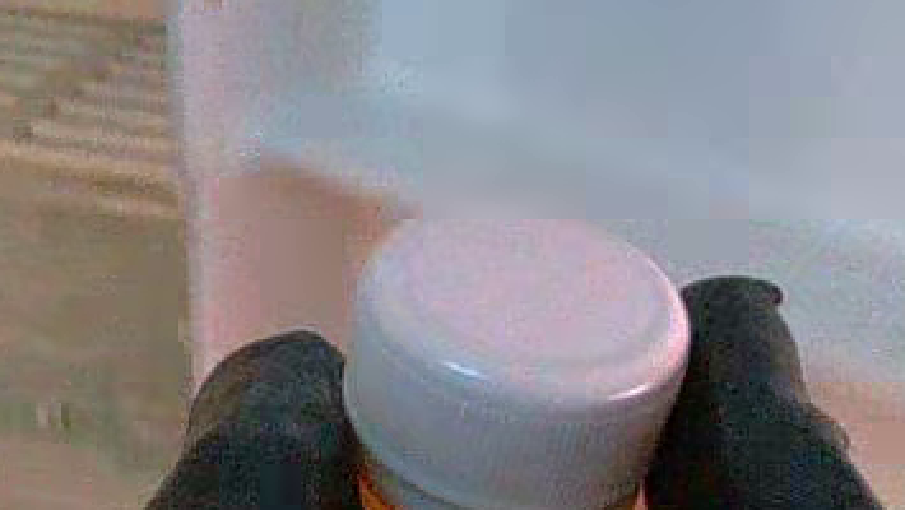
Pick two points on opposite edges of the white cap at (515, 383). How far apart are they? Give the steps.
Actual span ≈ 2.6 cm
Edge pixels: (350, 359), (670, 406)
Apparent span = √((670 − 350)² + (406 − 359)²) = 323 px
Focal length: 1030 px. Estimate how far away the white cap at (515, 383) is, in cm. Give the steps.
Depth = focal length × actual span ÷ apparent span = 1030 × 2.6 ÷ 323 = 8.3 cm
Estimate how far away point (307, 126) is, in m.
0.316
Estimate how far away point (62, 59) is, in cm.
70.6
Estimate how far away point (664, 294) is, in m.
0.087
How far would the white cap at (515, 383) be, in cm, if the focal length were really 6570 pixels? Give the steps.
Depth = focal length × actual span ÷ apparent span = 6570 × 2.6 ÷ 323 = 52.9 cm
